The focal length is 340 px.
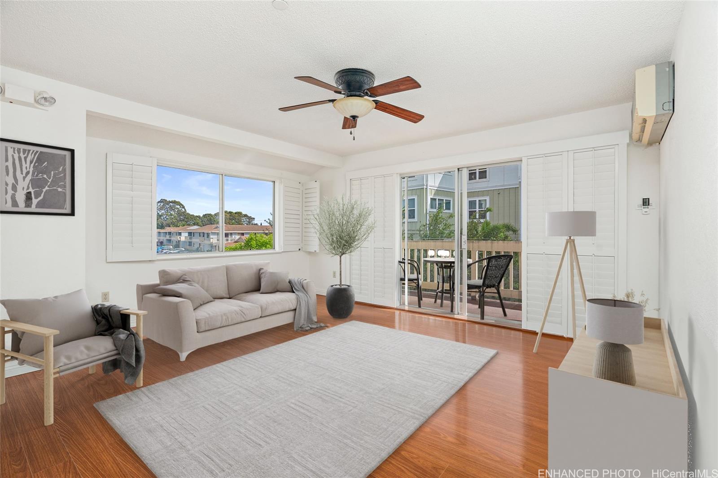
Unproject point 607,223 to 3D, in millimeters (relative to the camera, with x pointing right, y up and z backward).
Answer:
(2721, 170, -3764)

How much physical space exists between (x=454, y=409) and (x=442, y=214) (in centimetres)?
333

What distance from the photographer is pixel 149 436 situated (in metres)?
2.01

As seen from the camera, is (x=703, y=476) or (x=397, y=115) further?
(x=397, y=115)

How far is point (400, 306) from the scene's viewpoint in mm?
5641

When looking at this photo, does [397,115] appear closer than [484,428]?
No

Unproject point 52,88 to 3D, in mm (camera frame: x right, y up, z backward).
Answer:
(-2746, 1352, -3076)

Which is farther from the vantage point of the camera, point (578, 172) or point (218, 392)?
point (578, 172)

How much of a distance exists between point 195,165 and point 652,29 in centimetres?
523

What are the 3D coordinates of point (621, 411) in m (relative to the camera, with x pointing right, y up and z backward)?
(0.99, -0.65, -1.29)

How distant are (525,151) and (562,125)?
1.53 ft

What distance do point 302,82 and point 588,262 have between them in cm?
362

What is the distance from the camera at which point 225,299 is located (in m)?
4.11

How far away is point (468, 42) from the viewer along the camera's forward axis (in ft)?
8.07

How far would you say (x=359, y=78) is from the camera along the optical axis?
2.86m

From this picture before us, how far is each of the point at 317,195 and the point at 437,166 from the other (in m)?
2.50

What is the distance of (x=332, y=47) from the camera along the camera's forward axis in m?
2.55

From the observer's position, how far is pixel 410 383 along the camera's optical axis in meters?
2.75

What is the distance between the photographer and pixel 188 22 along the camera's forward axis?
2.26 meters

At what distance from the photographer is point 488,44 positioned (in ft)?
8.16

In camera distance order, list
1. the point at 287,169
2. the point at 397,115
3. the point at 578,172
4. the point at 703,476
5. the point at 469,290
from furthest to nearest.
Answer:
the point at 287,169
the point at 469,290
the point at 578,172
the point at 397,115
the point at 703,476

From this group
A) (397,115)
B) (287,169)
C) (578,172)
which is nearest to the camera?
(397,115)

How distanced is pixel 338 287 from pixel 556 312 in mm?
2803
